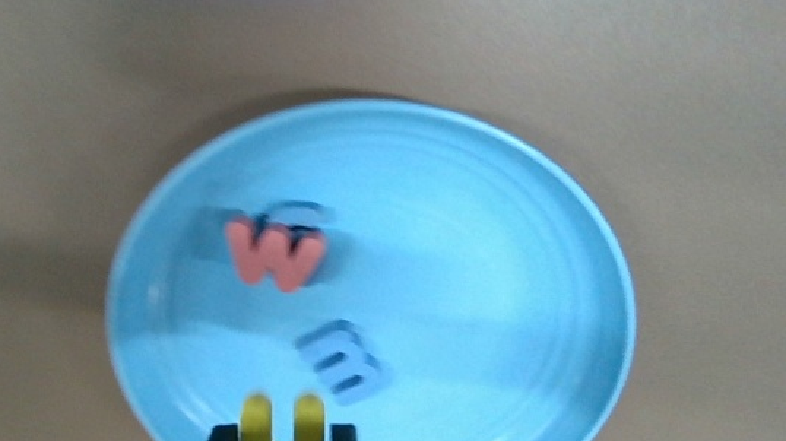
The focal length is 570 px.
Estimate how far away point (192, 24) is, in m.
0.188
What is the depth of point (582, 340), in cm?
22.0
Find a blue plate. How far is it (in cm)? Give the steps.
Location: (494, 275)
Opposite edges: (116, 252), (632, 347)
Span in pixels = sqrt((632 - 116)^2 + (347 - 252)^2) = 525 px
True span ≈ 18.8 cm
Depth = focal length * true span / span in pixels = 570 * 18.8 / 525 = 20.4 cm
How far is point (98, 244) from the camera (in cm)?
22.9
